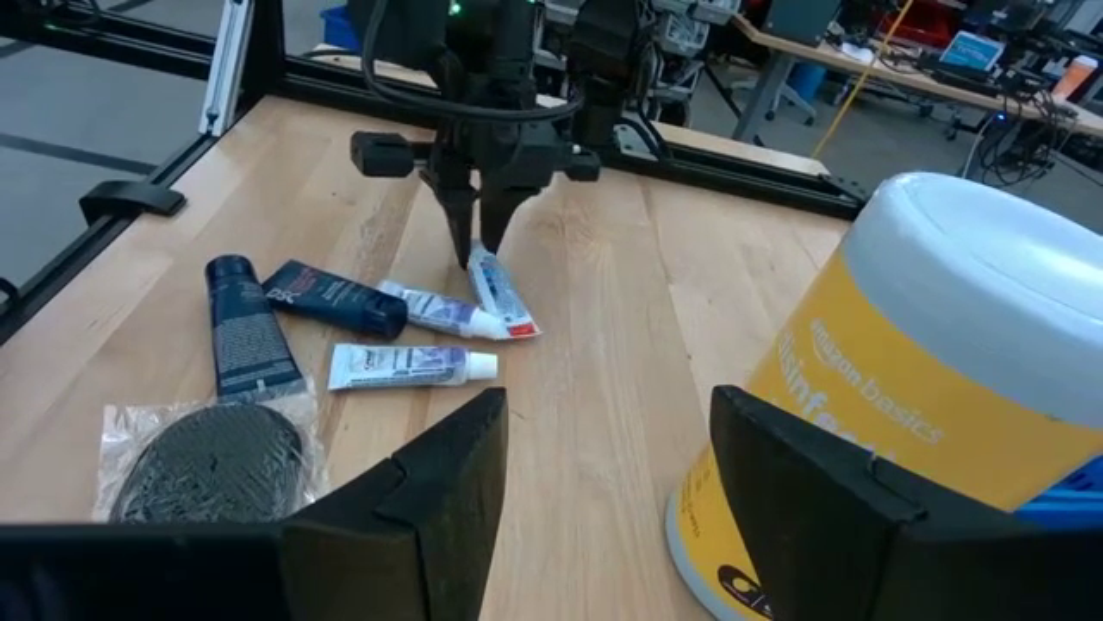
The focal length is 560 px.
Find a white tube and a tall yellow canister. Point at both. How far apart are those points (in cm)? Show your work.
White tube: at (366, 368), depth ≈ 33.7 cm
Tall yellow canister: at (933, 359), depth ≈ 17.1 cm
Difference in the image plane ≈ 23.2 cm
Depth difference = 33.7 - 17.1 = 16.6 cm
Distance = √(difference in the image plane² + depth difference²) = √(23.2² + 16.6²) = 28.5 cm
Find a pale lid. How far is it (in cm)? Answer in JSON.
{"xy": [479, 361], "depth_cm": 35.5}
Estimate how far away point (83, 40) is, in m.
0.560
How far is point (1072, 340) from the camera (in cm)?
15.1
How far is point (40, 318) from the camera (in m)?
0.320
